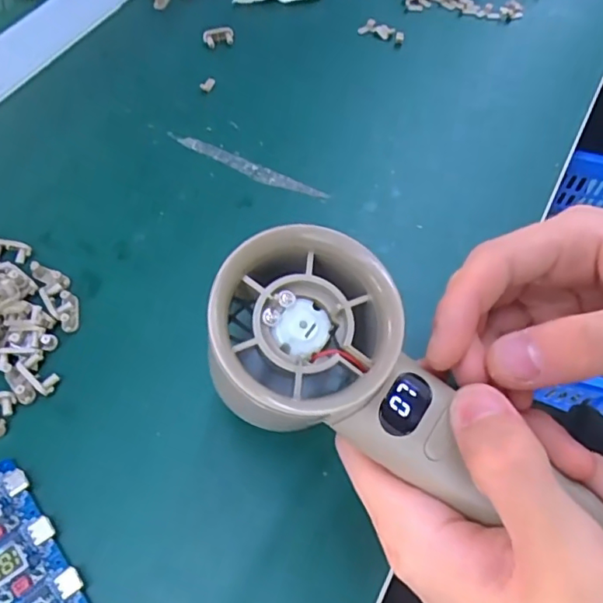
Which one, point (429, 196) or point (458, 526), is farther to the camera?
point (429, 196)

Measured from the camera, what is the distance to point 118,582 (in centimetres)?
19.9

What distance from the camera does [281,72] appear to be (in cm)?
33.3

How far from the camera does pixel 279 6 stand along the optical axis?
36.4 centimetres

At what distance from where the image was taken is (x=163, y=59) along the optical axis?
1.115ft

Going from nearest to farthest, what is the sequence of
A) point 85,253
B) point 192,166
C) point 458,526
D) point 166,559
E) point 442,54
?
point 458,526, point 166,559, point 85,253, point 192,166, point 442,54

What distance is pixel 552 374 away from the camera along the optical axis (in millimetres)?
172

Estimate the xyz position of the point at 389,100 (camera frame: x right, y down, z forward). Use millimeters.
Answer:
(53, -120, 325)

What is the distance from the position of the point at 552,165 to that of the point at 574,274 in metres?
0.136

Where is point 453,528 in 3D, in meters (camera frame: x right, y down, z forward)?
(0.045, 0.066, 0.160)

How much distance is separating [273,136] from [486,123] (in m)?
0.126

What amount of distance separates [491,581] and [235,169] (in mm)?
227

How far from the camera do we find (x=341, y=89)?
329 millimetres

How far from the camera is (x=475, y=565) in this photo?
6.03 inches

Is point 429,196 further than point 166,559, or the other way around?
point 429,196

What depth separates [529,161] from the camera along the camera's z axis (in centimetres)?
30.7

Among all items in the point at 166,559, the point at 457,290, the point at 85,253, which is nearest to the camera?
the point at 457,290

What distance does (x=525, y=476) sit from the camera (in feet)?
0.463

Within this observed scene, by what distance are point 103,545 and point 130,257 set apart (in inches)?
5.09

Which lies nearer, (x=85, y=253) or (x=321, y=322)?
(x=321, y=322)

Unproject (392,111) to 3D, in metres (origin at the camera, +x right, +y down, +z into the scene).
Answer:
(0.053, -0.112, 0.321)

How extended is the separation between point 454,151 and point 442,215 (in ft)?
0.156
